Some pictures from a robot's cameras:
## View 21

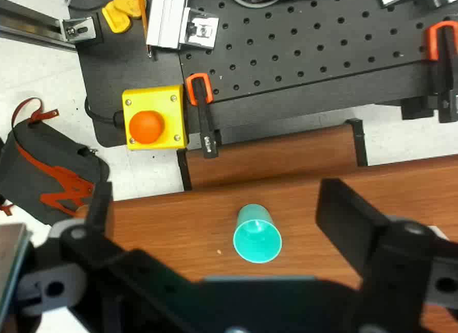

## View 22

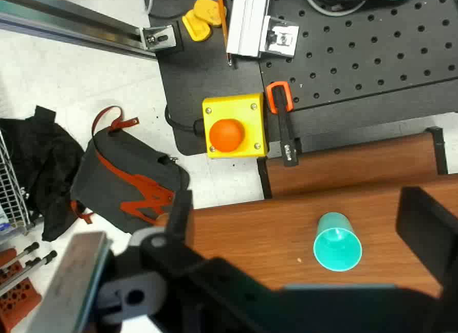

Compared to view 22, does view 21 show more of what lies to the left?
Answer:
no
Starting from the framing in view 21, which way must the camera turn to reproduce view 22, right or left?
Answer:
left
